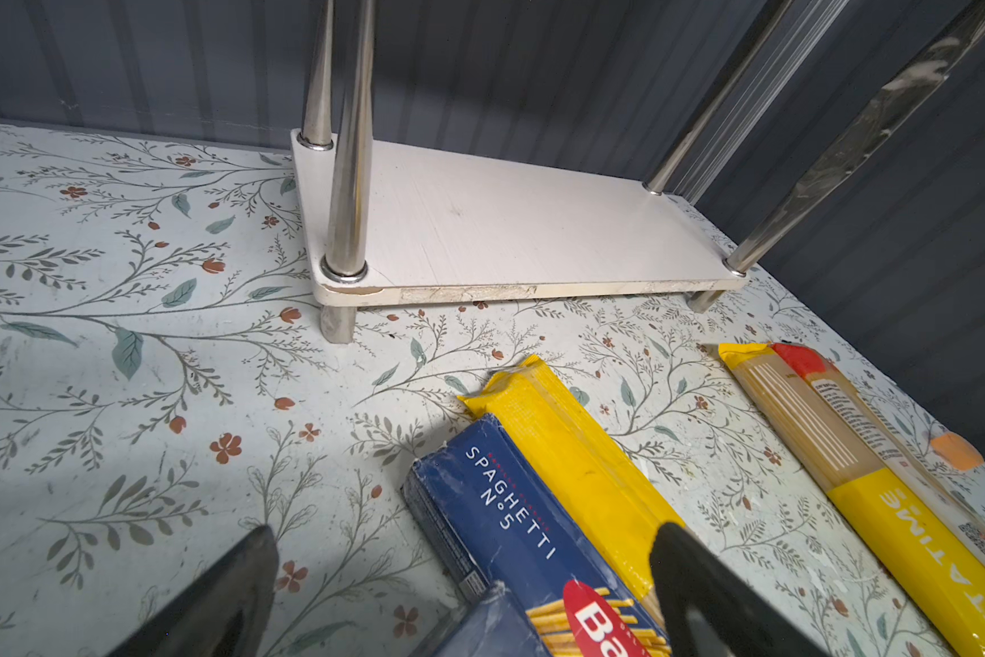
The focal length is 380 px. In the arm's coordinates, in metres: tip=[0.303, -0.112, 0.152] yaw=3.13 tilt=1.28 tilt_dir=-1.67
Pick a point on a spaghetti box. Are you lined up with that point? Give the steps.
Spaghetti box: at (495, 524)
Going straight down, the gripper lands at: (383, 648)
Gap right in the picture ≈ 0.047 m
Gap up in the picture ≈ 0.046 m
Picture right, in the arm's axes = (cos(yaw), sin(yaw)) = (cos(3.13), sin(3.13)) = (-1.000, 0.012)
Picture up, in the arm's axes = (-sin(yaw), cos(yaw)) = (-0.012, -1.000)
Move = gap right * picture right + gap up * picture up = 0.047 * (-1.000, 0.012) + 0.046 * (-0.012, -1.000) = (-0.048, -0.045) m
New position = tip + move = (0.303, -0.112) + (-0.048, -0.045) = (0.255, -0.157) m
Length of the move = sqrt((-0.048)^2 + (-0.045)^2) = 0.066 m
Lined up (within 0.02 m)? 0.066 >= 0.02, so no
